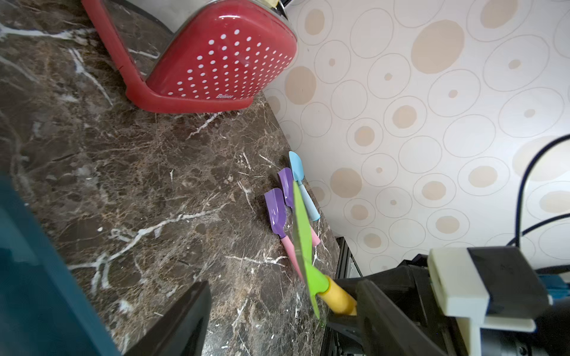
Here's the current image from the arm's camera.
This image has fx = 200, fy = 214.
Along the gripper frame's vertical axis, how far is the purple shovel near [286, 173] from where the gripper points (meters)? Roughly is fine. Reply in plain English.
Move 0.13 metres down.
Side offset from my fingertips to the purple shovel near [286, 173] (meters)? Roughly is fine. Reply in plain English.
It comes to 0.01 metres right.
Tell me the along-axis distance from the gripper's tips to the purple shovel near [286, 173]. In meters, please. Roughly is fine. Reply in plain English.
0.39 metres in the pointing direction.
